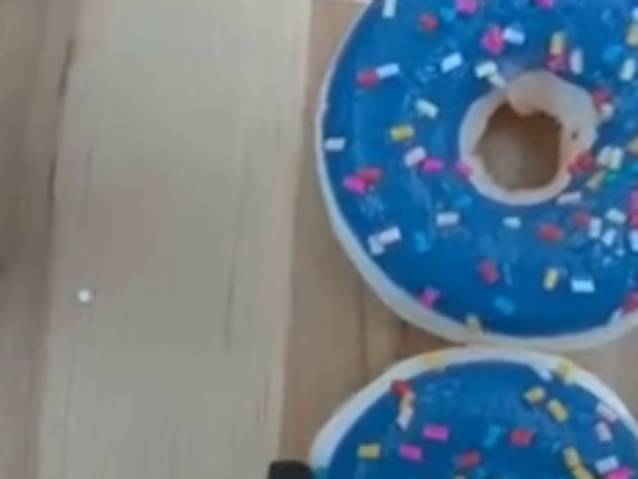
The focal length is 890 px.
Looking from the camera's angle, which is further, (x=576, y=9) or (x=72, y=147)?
(x=72, y=147)

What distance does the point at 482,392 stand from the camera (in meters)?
0.10

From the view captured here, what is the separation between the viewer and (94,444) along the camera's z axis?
0.12 meters

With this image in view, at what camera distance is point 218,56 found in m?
0.12

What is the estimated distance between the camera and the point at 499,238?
3.84 inches

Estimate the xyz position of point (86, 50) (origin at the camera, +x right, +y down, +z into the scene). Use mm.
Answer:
(-30, -24, 123)

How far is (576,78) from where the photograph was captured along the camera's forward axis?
100mm

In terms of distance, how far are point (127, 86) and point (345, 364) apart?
46mm

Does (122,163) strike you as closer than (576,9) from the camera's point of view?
No

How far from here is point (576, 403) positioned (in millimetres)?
95

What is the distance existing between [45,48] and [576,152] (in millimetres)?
70

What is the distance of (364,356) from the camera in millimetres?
114

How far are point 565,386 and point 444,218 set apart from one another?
0.02 metres

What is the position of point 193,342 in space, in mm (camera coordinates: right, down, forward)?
(-16, 14, 117)

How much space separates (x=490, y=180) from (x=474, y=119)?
0.41 inches

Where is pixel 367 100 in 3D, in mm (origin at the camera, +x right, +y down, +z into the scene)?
(6, -15, 101)

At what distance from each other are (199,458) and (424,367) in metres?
0.04

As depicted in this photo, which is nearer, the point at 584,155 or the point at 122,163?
the point at 584,155

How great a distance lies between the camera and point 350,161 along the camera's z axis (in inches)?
3.97

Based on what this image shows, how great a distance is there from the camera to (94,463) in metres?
0.12
